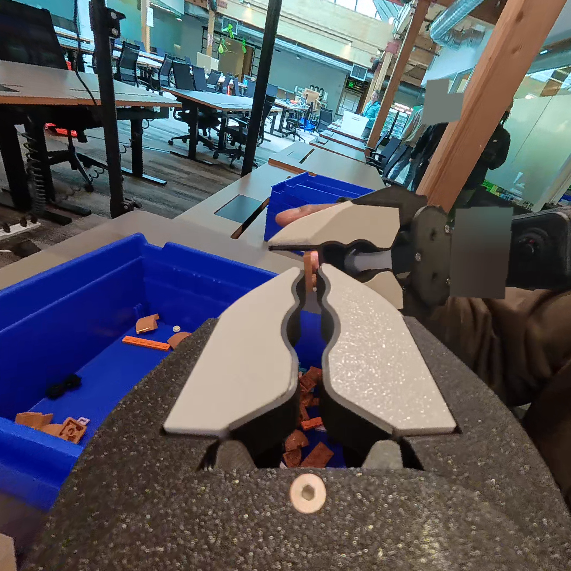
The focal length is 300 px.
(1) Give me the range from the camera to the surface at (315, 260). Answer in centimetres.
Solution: 13.1cm
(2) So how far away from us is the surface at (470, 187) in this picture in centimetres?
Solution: 191.3cm
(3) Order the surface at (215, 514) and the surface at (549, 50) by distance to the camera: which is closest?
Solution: the surface at (215, 514)
